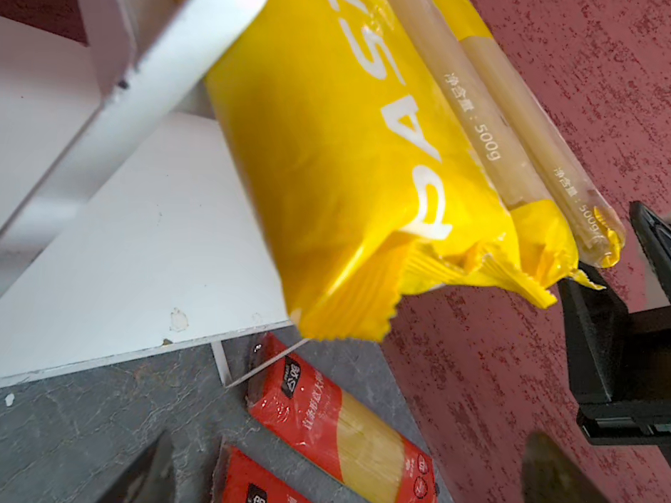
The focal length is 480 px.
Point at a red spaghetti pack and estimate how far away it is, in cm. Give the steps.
Location: (304, 408)
Edge pixels: (332, 476), (378, 417)
Apparent span = √((378 − 332)² + (476 − 417)²) = 75 px
Physical span ≈ 7.8 cm
Depth = focal length × physical span ÷ apparent span = 480 × 7.8 ÷ 75 = 49.9 cm
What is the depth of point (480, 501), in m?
0.687
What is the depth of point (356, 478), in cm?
50.7
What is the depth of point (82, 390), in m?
0.367
